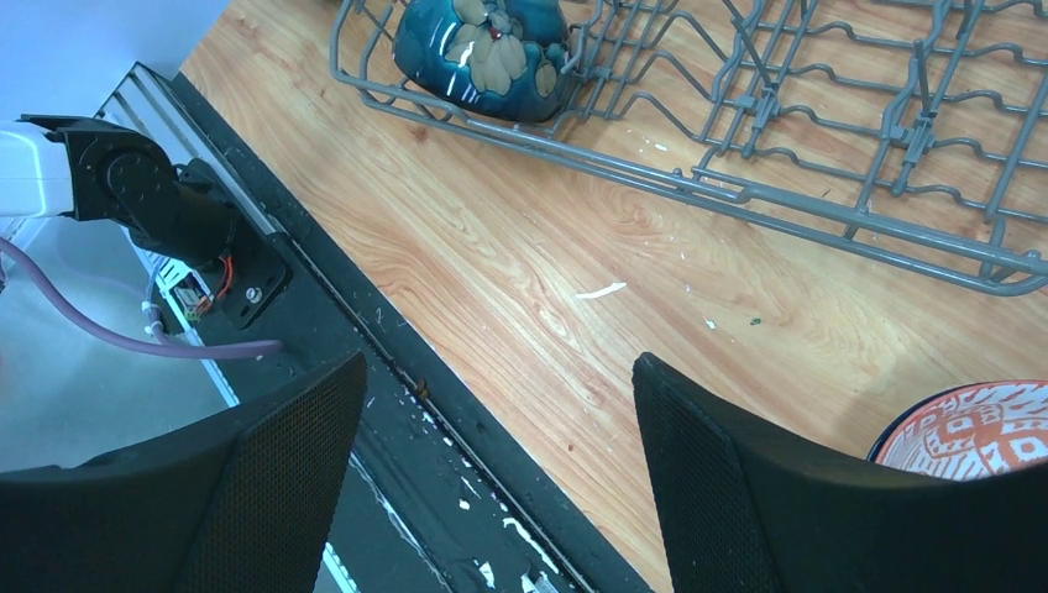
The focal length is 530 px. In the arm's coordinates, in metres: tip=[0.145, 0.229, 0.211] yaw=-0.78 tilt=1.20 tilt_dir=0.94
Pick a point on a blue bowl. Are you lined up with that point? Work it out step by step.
Blue bowl: pixel (478, 48)
Where the gripper would land if lowered vertically: (628, 415)
Offset right in the picture ~ -0.052 m
Offset up in the picture ~ 0.198 m
Picture right, in the arm's axes = (cos(yaw), sin(yaw)) = (cos(-0.78), sin(-0.78)) = (0.711, -0.703)
Picture up, in the arm's axes = (-sin(yaw), cos(yaw)) = (0.703, 0.711)
Move = offset right * picture right + offset up * picture up = -0.052 * (0.711, -0.703) + 0.198 * (0.703, 0.711) = (0.102, 0.177) m
New position = tip + move = (0.145, 0.229) + (0.102, 0.177) = (0.247, 0.406) m
Length of the move = sqrt(0.102**2 + 0.177**2) = 0.204 m
Lined up (within 0.02 m)? 0.204 >= 0.02, so no
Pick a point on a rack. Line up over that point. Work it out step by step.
Rack: pixel (915, 192)
Where the gripper would land if lowered vertically: (628, 415)
Offset right in the picture ~ 0.168 m
Offset up in the picture ~ 0.114 m
Picture right, in the arm's axes = (cos(yaw), sin(yaw)) = (cos(-0.78), sin(-0.78)) = (0.711, -0.703)
Picture up, in the arm's axes = (-sin(yaw), cos(yaw)) = (0.703, 0.711)
Move = offset right * picture right + offset up * picture up = 0.168 * (0.711, -0.703) + 0.114 * (0.703, 0.711) = (0.200, -0.037) m
New position = tip + move = (0.145, 0.229) + (0.200, -0.037) = (0.345, 0.192) m
Length of the move = sqrt(0.200**2 + (-0.037)**2) = 0.203 m
Already lined up (within 0.02 m)? 0.203 >= 0.02, so no
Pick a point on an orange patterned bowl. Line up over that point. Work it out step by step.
Orange patterned bowl: pixel (969, 435)
Where the gripper would land if lowered vertically: (628, 415)
Offset right in the picture ~ 0.158 m
Offset up in the picture ~ -0.017 m
Picture right, in the arm's axes = (cos(yaw), sin(yaw)) = (cos(-0.78), sin(-0.78)) = (0.711, -0.703)
Picture up, in the arm's axes = (-sin(yaw), cos(yaw)) = (0.703, 0.711)
Move = offset right * picture right + offset up * picture up = 0.158 * (0.711, -0.703) + (-0.017) * (0.703, 0.711) = (0.100, -0.123) m
New position = tip + move = (0.145, 0.229) + (0.100, -0.123) = (0.245, 0.106) m
Length of the move = sqrt(0.100**2 + (-0.123)**2) = 0.159 m
Already lined up (within 0.02 m)? 0.159 >= 0.02, so no
